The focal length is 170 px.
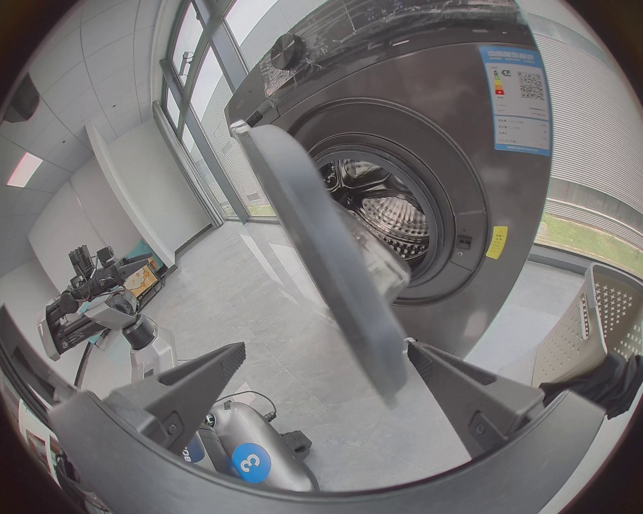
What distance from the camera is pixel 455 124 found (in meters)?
0.126

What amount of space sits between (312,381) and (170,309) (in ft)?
5.707

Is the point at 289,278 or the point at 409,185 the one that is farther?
the point at 289,278

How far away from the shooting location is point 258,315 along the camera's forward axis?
918mm

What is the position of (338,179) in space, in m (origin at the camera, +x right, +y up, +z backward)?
(0.062, 0.300, -0.633)

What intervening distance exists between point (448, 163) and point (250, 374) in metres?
0.918

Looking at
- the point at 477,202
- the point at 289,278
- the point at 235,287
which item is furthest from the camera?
the point at 235,287

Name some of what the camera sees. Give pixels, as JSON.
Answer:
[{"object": "cloth", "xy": [607, 388]}]

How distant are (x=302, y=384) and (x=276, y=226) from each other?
1.629 m

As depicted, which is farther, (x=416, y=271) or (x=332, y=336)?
(x=332, y=336)

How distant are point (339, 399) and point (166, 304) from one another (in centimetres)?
210.7

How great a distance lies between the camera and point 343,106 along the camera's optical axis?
187 mm

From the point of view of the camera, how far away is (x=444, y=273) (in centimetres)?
27.1

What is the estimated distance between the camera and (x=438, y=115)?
131 mm

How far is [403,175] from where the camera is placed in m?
0.213

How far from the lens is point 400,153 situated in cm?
19.5

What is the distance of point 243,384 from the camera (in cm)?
61.1

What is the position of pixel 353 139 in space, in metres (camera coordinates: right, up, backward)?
(0.046, 0.170, -0.220)
